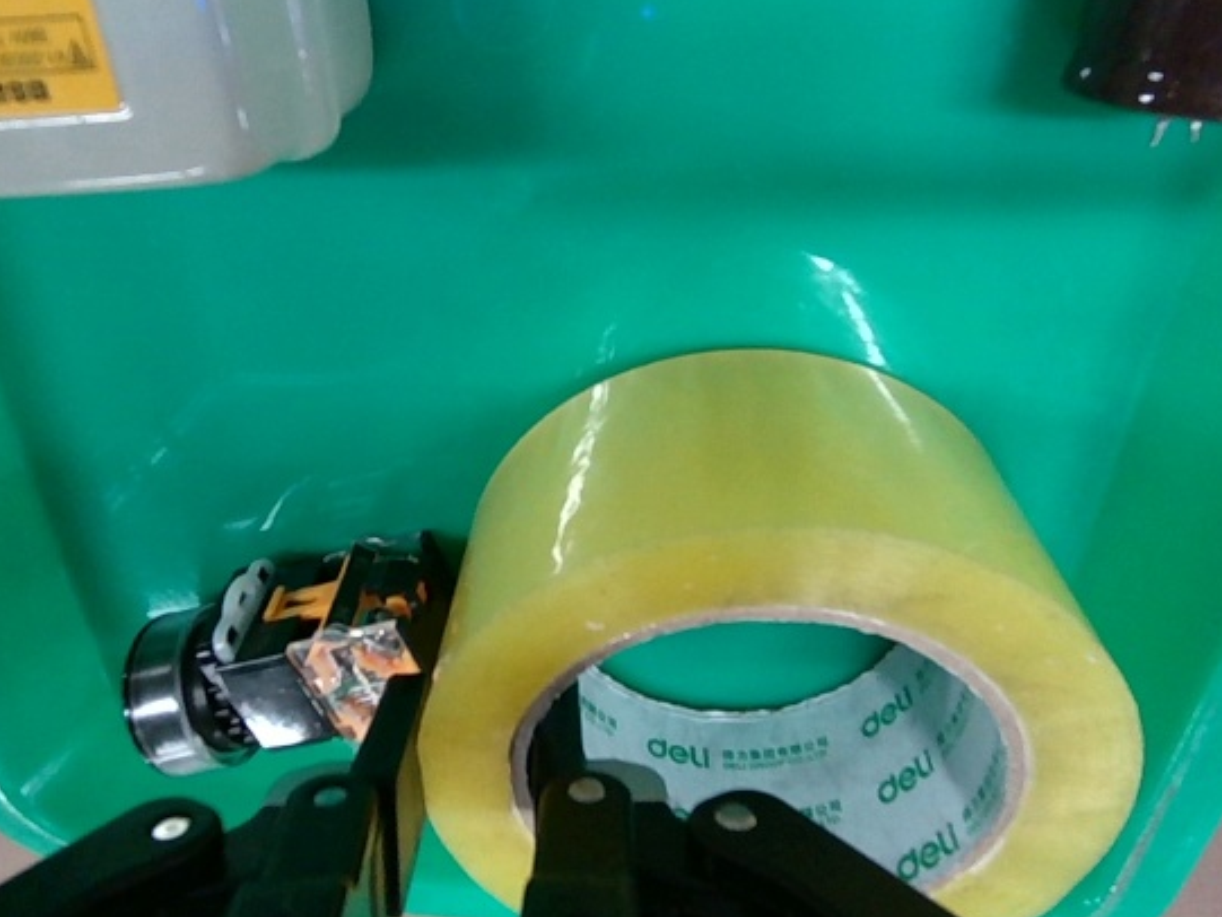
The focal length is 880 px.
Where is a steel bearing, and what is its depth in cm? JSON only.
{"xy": [172, 696], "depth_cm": 17.3}
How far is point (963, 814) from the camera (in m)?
0.147
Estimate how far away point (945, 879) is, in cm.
14.5
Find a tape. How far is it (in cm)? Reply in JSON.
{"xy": [780, 565], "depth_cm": 11.4}
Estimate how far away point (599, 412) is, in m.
0.150
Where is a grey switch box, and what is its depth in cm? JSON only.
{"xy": [82, 25], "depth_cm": 9.0}
